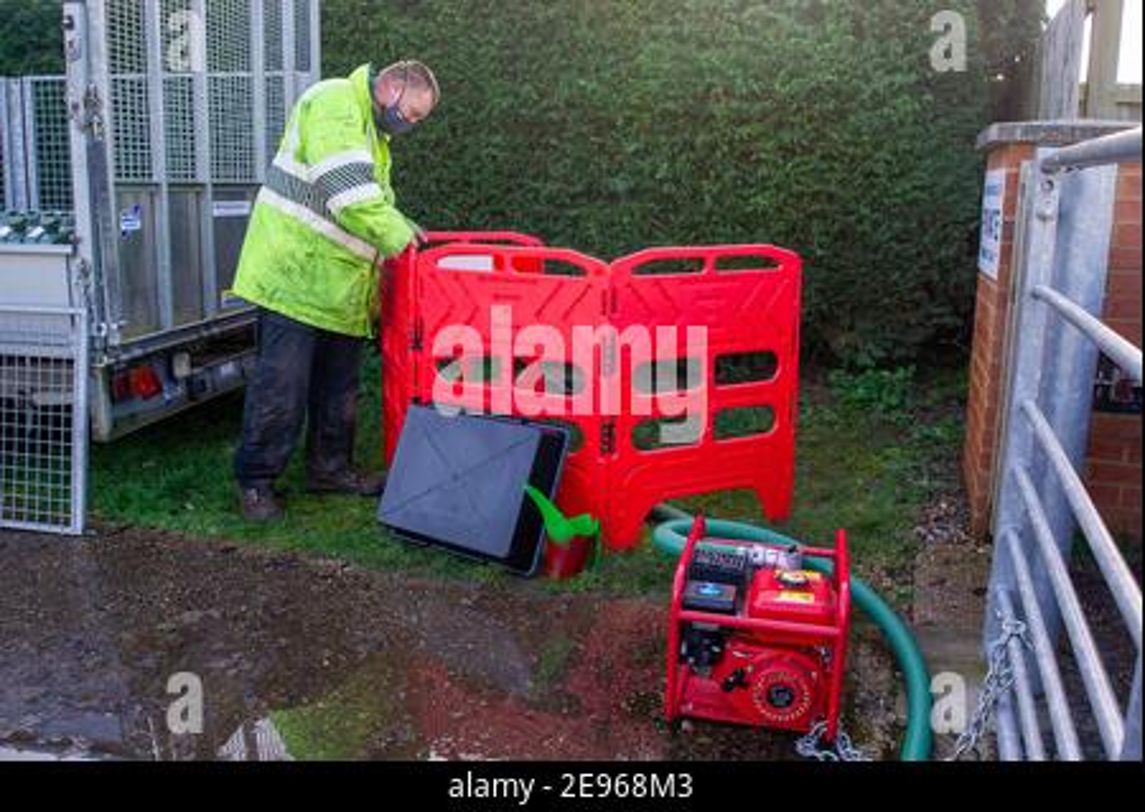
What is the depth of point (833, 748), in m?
3.096
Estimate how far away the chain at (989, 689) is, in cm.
302.1
